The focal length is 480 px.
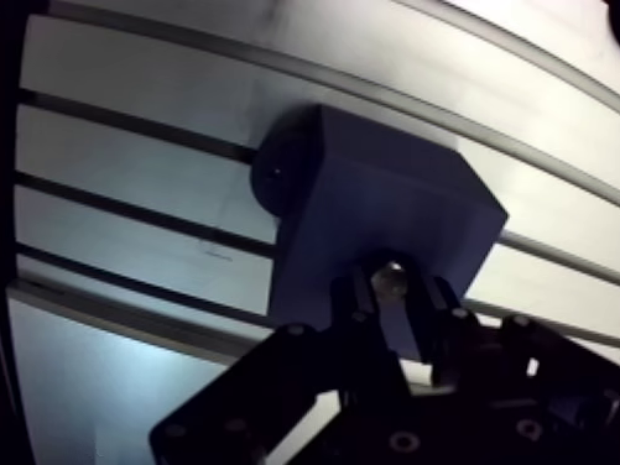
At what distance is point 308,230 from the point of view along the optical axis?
0.570 feet

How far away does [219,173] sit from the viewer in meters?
0.239

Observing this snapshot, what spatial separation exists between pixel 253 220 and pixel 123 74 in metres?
0.102

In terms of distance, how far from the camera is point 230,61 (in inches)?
8.27

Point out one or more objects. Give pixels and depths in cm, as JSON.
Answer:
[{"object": "slotted aluminium table", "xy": [118, 150], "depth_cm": 23.1}, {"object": "dark blue square block", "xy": [383, 203], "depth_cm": 16.8}]

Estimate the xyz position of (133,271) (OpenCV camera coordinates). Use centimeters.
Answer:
(-10.5, 2.3, 26.9)

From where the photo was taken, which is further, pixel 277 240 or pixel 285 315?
pixel 277 240

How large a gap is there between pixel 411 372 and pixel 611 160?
19.1cm

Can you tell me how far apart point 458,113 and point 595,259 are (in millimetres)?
141

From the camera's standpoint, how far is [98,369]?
11.55 inches

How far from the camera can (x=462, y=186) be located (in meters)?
0.178

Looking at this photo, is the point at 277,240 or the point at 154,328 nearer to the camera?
the point at 277,240

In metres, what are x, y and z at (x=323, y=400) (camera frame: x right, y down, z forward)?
(0.009, 0.114, 0.310)

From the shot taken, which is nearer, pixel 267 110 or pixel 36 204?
pixel 267 110

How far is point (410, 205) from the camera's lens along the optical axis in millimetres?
168

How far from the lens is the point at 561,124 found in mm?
224

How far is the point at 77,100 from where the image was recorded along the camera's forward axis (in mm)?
222

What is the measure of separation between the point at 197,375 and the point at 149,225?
0.350 ft
